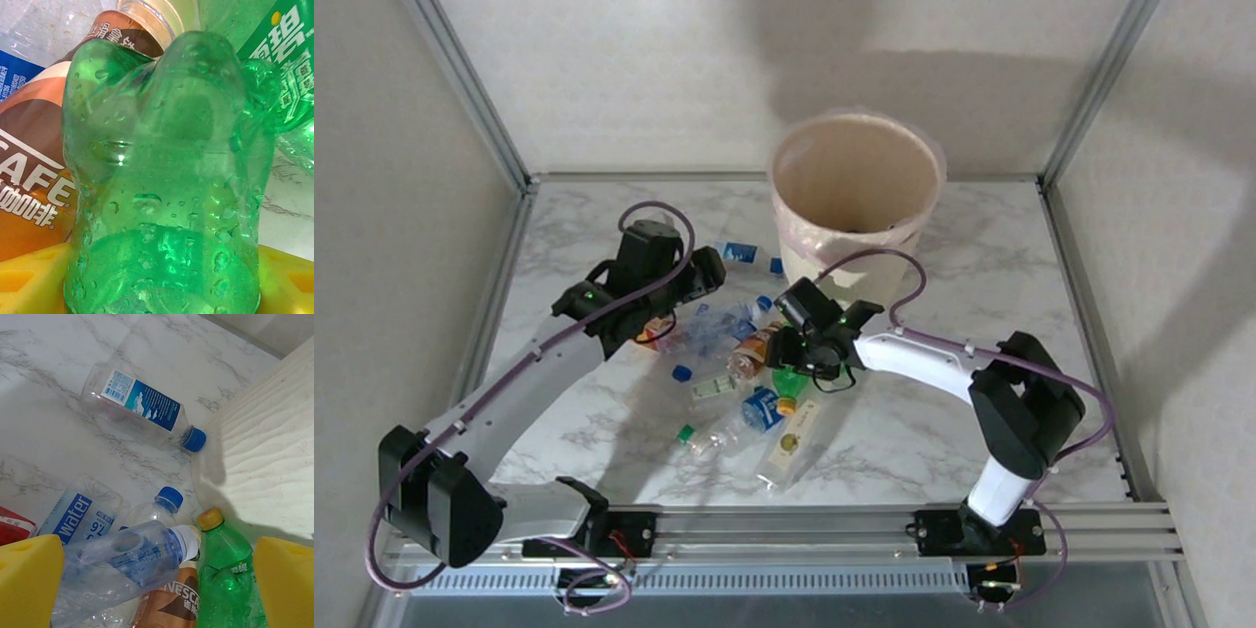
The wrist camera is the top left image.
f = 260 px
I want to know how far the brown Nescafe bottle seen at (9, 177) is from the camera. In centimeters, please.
I'd estimate 7.9 cm.

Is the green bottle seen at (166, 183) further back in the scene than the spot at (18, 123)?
no

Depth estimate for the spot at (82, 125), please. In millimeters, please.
The spot at (82, 125) sits about 63 mm away.

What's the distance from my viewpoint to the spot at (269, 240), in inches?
Roughly 5.3 in.

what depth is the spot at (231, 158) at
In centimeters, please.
Depth: 6.1 cm.

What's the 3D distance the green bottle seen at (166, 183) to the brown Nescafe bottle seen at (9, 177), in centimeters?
Roughly 5.2 cm in a straight line.

